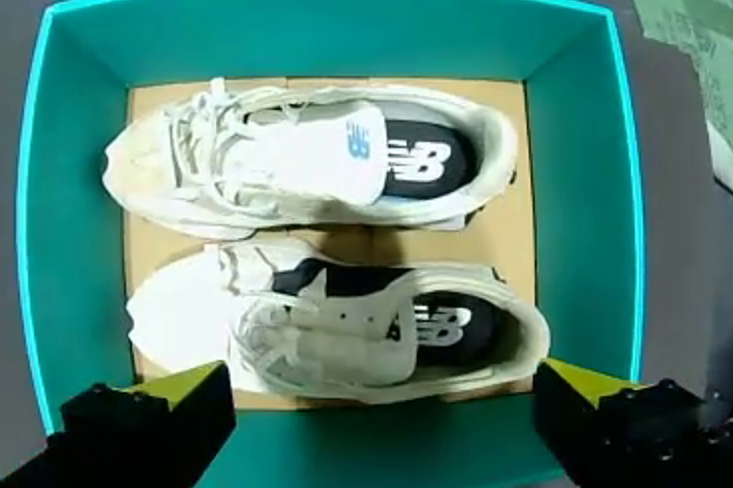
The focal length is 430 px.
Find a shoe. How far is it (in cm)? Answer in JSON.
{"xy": [305, 325], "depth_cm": 23.9}
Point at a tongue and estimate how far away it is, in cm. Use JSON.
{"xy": [327, 155], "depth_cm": 25.2}
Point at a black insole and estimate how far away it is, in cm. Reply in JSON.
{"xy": [429, 157], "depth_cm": 29.5}
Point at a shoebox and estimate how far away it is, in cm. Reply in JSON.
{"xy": [497, 241], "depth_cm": 35.4}
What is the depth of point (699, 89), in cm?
41.3
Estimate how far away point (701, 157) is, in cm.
40.6
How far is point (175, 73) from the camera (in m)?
0.298
